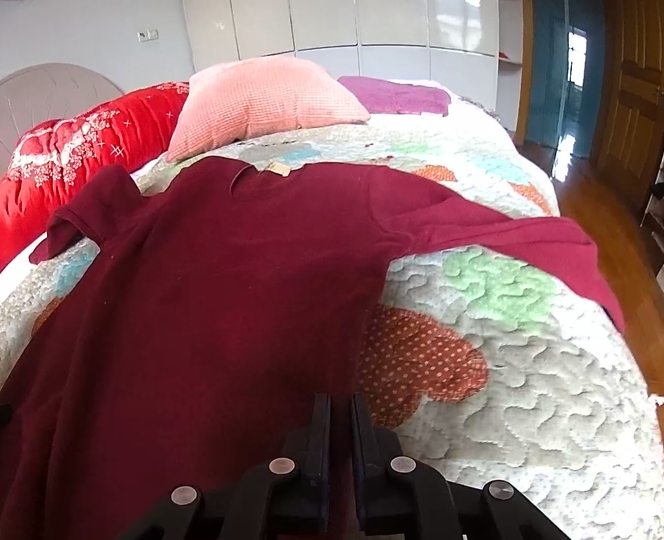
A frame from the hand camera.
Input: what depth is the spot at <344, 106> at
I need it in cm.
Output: 58.5 centimeters
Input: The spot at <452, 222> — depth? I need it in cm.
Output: 24.7 centimeters
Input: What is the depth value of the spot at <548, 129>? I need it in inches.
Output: 89.2 inches
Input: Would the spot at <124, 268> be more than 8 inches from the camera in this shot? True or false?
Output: true
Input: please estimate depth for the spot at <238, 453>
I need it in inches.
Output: 5.2 inches
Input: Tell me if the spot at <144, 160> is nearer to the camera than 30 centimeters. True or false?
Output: false
